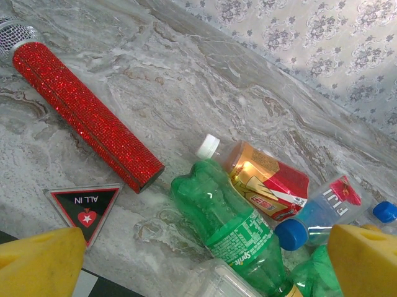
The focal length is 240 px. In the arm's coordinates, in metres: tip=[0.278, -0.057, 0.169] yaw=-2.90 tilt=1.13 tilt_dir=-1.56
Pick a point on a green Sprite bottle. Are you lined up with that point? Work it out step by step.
Green Sprite bottle: at (217, 204)
Going straight down, the gripper lands at: (127, 285)
Offset right in the picture ≈ 0.060 m
Offset up in the picture ≈ 0.064 m
Picture right, in the arm's axes = (cos(yaw), sin(yaw)) = (cos(-2.90), sin(-2.90)) = (-0.971, -0.239)
Picture up, in the arm's axes = (-sin(yaw), cos(yaw)) = (0.239, -0.971)
Move = offset right × picture right + offset up × picture up = 0.060 × (-0.971, -0.239) + 0.064 × (0.239, -0.971) = (-0.043, -0.076) m
Target = tip + move = (0.278, -0.057) + (-0.043, -0.076) = (0.235, -0.133) m
Length of the move = √((-0.043)² + (-0.076)²) = 0.087 m
Lined up (within 0.02 m)? 0.087 ≥ 0.02, so no
